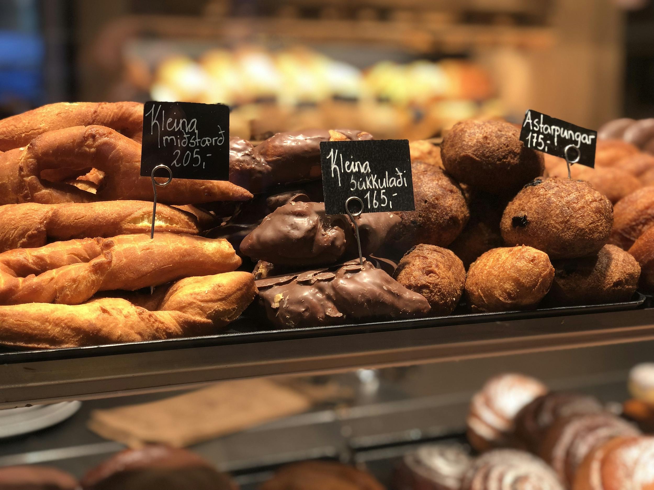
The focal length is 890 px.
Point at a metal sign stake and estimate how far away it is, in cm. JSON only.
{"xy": [155, 200], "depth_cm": 57.9}
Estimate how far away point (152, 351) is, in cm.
52.9
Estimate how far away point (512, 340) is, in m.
0.58
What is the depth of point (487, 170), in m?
0.66
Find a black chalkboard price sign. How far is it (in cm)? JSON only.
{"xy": [367, 175], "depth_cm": 59.7}
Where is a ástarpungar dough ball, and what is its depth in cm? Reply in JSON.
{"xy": [558, 219], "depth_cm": 61.7}
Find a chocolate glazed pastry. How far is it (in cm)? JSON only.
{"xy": [338, 297], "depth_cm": 56.7}
